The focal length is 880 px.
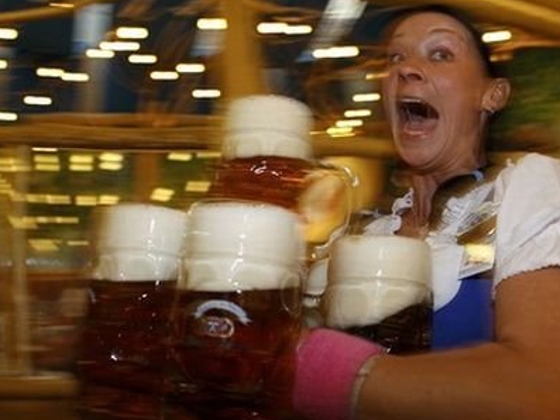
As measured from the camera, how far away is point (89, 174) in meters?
2.08

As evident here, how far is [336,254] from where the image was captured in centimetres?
99

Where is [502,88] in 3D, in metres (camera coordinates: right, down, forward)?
(0.33, -0.18, 1.30)

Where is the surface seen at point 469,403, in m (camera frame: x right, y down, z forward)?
(0.18, 0.18, 0.83)

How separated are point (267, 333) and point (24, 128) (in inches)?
54.4

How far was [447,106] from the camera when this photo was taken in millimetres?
1224

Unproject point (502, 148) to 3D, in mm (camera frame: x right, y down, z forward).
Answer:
(465, -128, 1832)

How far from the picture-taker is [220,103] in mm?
2091

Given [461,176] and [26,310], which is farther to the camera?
[26,310]

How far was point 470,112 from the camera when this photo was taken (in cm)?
124

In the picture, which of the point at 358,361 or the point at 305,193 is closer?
the point at 358,361

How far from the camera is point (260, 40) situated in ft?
6.80

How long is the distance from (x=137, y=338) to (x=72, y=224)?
1208 millimetres

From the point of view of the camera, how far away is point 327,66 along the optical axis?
246cm

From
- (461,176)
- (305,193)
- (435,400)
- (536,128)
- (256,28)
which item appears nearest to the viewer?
(435,400)

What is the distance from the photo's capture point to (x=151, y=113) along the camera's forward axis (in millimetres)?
2215

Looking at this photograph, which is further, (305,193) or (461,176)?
(461,176)

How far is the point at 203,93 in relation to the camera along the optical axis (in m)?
2.18

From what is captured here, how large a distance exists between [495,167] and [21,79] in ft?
4.29

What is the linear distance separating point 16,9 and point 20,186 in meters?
0.48

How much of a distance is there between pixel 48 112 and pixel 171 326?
1.39m

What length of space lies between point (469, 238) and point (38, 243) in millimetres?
1277

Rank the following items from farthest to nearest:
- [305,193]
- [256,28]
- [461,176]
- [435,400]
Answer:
[256,28] > [461,176] > [305,193] > [435,400]
